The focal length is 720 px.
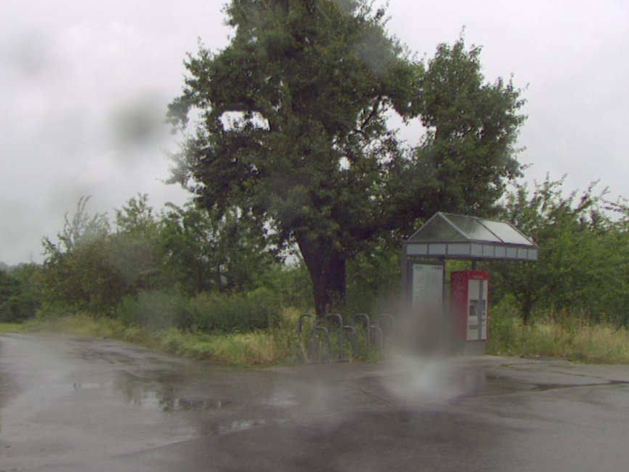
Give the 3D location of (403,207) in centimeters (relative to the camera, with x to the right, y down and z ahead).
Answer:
(207, -62, 1760)

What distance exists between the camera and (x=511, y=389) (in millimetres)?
10742

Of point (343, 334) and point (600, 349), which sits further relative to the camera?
point (600, 349)

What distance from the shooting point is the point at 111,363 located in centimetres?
1137

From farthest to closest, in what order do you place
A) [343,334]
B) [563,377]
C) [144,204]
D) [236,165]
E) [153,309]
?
1. [144,204]
2. [236,165]
3. [153,309]
4. [343,334]
5. [563,377]

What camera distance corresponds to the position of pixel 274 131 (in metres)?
15.5

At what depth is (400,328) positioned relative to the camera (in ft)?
52.5

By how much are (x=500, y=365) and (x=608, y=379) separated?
2053mm

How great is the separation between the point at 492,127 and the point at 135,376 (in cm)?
1038

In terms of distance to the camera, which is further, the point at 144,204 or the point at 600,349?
the point at 144,204

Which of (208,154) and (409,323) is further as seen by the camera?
(208,154)

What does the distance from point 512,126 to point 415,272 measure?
390cm

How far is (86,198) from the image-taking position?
43.9 m

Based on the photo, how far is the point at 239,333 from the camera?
14.7 metres

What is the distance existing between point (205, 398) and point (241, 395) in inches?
17.8

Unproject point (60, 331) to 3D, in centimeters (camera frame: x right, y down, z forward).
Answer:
(-1117, 399, 3061)

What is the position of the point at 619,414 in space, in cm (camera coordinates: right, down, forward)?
(345, 196, 861)

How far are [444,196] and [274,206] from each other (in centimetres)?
433

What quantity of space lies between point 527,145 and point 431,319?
5270mm

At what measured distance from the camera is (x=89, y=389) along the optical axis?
345 inches

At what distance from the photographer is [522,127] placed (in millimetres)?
19516

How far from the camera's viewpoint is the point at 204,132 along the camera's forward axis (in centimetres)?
2043

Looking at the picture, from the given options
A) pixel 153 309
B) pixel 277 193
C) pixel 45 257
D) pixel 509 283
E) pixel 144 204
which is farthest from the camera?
pixel 45 257
